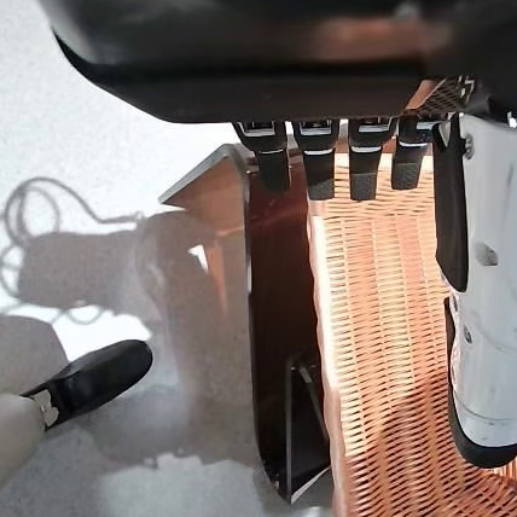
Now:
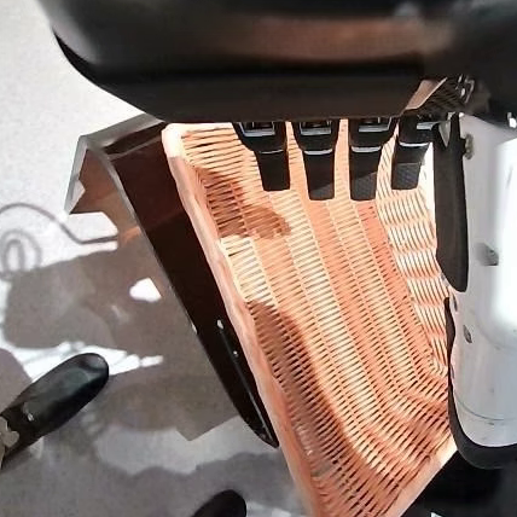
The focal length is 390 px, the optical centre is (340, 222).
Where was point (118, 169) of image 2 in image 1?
[253, 183]
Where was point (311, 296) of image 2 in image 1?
[393, 358]
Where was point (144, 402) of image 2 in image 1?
[173, 410]
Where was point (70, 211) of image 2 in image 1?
[163, 201]
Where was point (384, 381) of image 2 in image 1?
[446, 474]
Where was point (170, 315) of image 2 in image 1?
[222, 328]
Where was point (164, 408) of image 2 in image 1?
[190, 422]
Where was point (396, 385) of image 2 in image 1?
[456, 483]
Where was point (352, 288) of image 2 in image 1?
[434, 360]
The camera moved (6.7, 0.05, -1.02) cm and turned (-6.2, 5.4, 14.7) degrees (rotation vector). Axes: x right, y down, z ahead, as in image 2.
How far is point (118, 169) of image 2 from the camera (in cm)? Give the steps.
Match in image 1: (253, 183)
Lens distortion: small
With the camera's turn undone = (253, 183) rotated by (6.2, -5.4, -14.7) degrees = (199, 168)
Disparity in x = 199 - 118 = 81 px
Pixels from centre = 199 - 340 = -141 px
Depth = (focal length · move right - pixels from centre · move ahead) / disparity = (390 · 6.7 - (-141) · (-1.02)) / 81 = (2613 - 143.82) / 81 = 2469.18 / 81 = 30.5 cm
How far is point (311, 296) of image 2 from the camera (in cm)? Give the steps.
Match in image 1: (393, 358)
Lens distortion: small
With the camera's turn undone = (393, 358) rotated by (6.2, -5.4, -14.7) degrees = (381, 299)
Disparity in x = 381 - 311 = 70 px
Pixels from centre = 381 - 340 = 41 px
Depth = (focal length · move right - pixels from centre · move ahead) / disparity = (390 · 6.7 - 41 · (-1.02)) / 70 = (2613 - (-41.82)) / 70 = 2654.82 / 70 = 37.9 cm
